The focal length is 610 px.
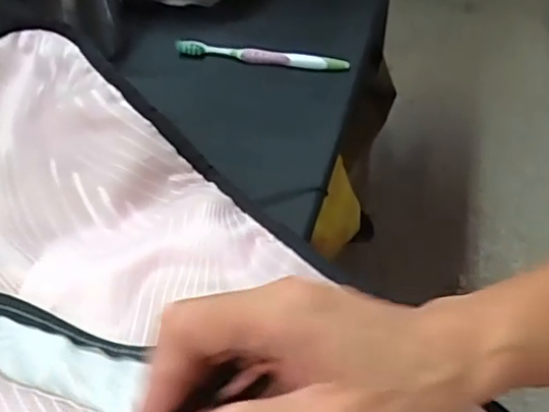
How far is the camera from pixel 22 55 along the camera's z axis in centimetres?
46.6

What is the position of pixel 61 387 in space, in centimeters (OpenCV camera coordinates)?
(-10.1, 8.6, 29.6)

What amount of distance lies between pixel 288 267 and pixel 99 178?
0.15 metres

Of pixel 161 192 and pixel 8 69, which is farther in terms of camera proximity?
pixel 8 69

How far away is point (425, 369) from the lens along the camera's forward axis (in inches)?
9.06

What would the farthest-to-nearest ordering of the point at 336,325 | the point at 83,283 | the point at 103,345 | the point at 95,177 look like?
1. the point at 95,177
2. the point at 83,283
3. the point at 103,345
4. the point at 336,325

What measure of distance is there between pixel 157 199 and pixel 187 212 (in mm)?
28

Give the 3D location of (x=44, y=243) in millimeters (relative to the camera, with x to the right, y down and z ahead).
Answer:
(-149, 24, 396)

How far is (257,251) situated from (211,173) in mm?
76

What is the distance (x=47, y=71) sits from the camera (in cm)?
45.1

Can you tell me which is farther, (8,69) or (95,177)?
(8,69)

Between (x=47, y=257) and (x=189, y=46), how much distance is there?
34.1 centimetres

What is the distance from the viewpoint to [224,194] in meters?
0.41

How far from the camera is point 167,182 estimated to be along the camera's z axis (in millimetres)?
418

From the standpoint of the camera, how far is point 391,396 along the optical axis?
0.734 ft

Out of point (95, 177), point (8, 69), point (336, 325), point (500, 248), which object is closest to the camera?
point (336, 325)

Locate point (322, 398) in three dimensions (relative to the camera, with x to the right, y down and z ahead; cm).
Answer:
(1.7, 6.8, 22.3)

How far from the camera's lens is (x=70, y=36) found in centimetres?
46.0

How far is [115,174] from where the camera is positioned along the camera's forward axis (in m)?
0.41

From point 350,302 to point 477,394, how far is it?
60 mm

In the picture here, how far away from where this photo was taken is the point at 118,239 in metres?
0.40

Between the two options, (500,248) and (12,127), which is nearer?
(12,127)

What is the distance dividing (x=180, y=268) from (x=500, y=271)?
134.3cm
